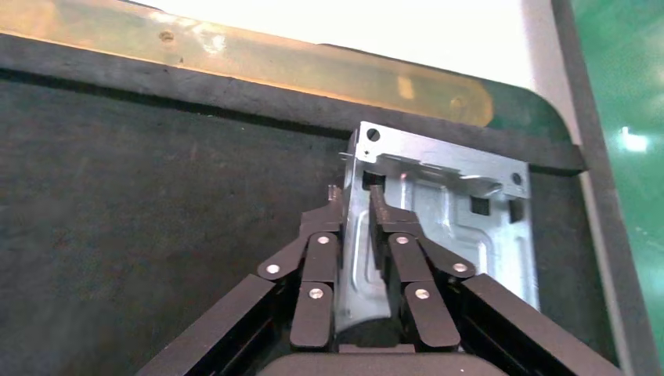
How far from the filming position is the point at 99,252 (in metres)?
0.15

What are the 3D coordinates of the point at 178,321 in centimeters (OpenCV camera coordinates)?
(-6.8, 5.7, 14.8)

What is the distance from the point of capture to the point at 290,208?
6.95 inches

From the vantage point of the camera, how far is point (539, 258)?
0.20m

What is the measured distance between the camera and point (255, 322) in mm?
87

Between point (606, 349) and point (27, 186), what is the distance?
0.31 metres

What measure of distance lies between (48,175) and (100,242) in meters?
0.04

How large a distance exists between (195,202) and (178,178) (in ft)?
0.05

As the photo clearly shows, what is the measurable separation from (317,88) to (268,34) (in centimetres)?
4.9

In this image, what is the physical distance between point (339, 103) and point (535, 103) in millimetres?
151

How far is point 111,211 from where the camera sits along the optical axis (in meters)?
0.16

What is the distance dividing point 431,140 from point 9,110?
0.675 ft

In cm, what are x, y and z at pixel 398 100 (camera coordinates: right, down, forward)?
(4.2, -5.9, 22.0)

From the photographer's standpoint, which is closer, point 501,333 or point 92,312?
point 501,333

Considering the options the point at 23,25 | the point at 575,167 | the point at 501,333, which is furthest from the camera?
the point at 575,167

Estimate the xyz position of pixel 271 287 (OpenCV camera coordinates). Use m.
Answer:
(-0.017, 0.026, 0.092)

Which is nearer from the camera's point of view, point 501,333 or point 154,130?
point 501,333

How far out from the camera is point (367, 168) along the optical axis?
0.17 meters

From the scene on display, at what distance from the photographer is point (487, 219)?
0.18m

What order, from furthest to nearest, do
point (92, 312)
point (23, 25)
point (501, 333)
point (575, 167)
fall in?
point (575, 167) → point (23, 25) → point (92, 312) → point (501, 333)

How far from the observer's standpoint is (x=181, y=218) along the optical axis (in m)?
0.16

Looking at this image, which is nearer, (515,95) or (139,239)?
(139,239)

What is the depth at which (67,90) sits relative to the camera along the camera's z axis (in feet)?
0.56
